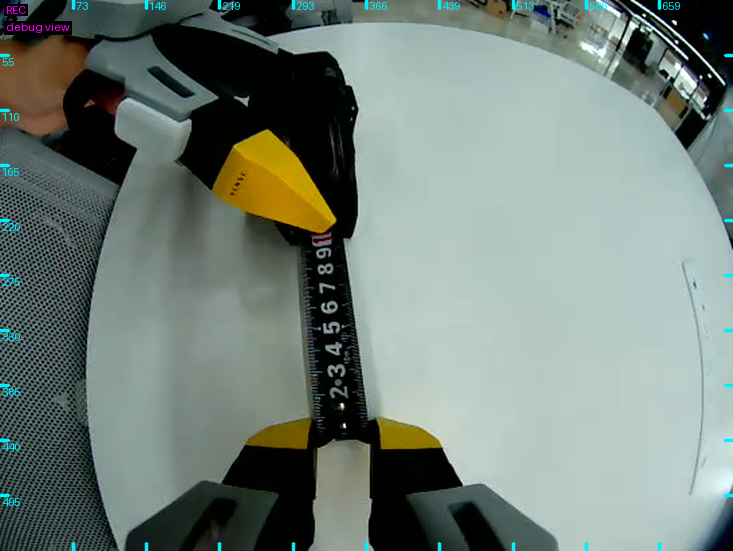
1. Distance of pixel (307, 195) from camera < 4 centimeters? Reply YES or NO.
NO
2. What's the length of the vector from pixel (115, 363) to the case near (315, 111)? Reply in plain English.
About 19.7 centimeters.
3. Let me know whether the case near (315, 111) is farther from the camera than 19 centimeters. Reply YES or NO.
NO
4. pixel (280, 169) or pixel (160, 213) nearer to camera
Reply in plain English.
Pretty sure it's pixel (280, 169).
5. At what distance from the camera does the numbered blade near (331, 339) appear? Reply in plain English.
It's roughly 11.4 centimeters from the lens.
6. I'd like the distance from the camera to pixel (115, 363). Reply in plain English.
It's roughly 12.7 centimeters from the lens.
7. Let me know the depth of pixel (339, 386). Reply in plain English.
I'd say 10.7 centimeters.
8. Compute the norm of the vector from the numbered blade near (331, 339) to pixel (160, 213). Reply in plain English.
Just about 16.4 centimeters.
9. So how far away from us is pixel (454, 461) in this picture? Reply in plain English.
Around 11.4 centimeters.
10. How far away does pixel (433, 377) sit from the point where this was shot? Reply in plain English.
Looks like 13.0 centimeters.
